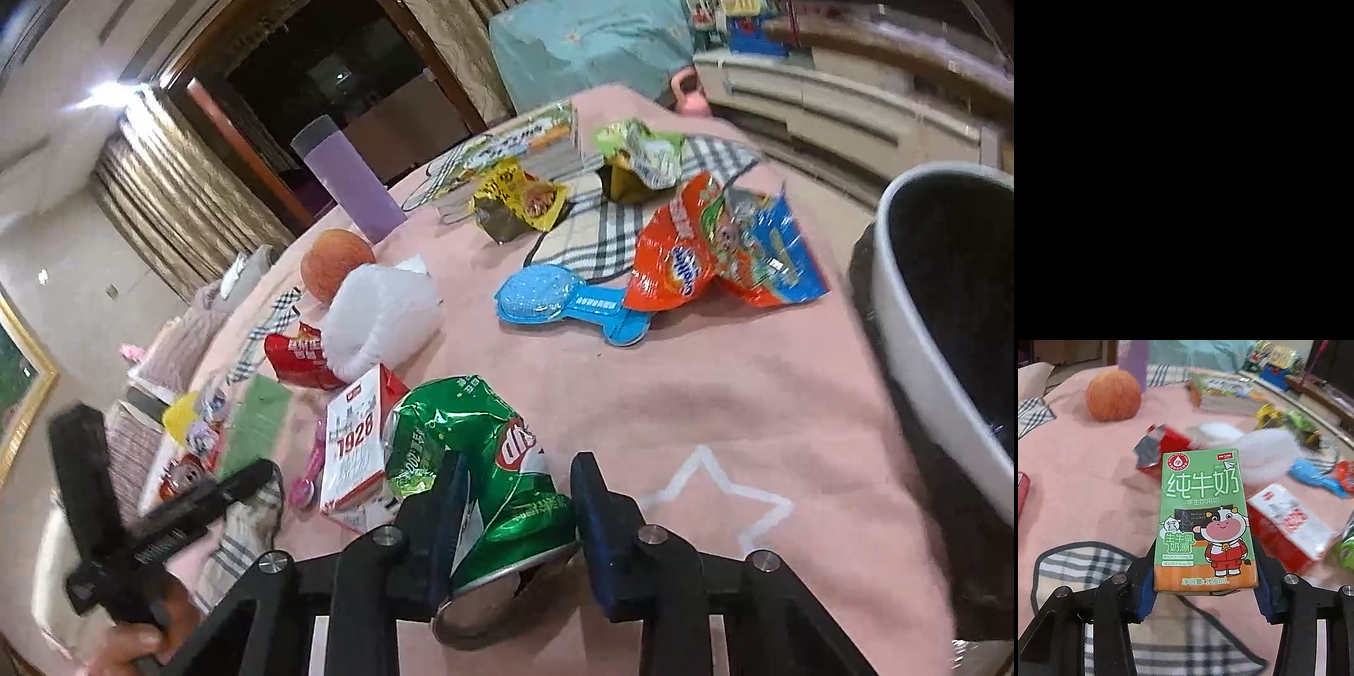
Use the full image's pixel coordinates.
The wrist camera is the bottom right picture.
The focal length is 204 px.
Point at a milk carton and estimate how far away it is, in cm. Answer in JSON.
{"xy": [1204, 519], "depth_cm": 10.4}
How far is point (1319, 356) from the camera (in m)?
1.016
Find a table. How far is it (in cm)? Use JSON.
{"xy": [1082, 477], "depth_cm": 19.8}
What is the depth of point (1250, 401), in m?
0.372
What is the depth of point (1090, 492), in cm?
18.7
